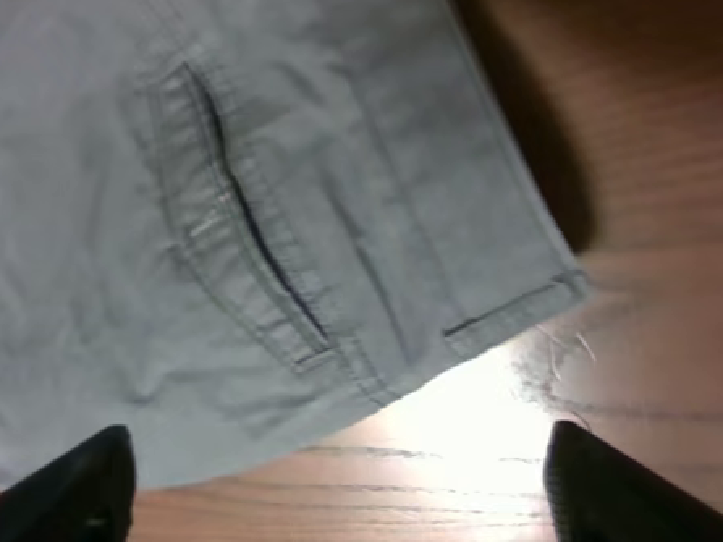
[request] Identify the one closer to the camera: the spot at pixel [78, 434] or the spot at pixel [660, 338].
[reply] The spot at pixel [660, 338]
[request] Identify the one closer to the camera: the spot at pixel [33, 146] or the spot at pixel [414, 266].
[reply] The spot at pixel [414, 266]
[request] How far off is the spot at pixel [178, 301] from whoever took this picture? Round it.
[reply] 22 cm
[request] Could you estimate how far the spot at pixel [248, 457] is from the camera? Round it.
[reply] 22 cm
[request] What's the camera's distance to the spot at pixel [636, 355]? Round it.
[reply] 20 cm
